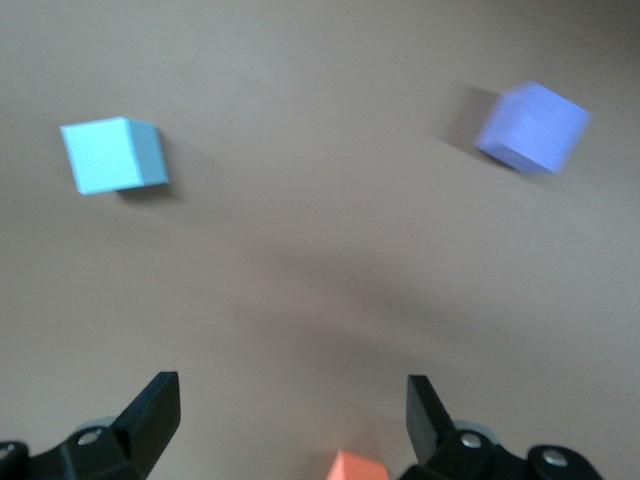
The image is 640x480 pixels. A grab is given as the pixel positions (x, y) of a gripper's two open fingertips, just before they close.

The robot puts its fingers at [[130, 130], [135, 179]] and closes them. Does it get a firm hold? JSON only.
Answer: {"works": false, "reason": "too_narrow"}

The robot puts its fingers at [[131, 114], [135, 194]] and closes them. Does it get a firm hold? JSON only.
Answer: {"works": true}

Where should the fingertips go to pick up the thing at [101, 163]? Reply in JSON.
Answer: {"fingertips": [[115, 112], [122, 201]]}

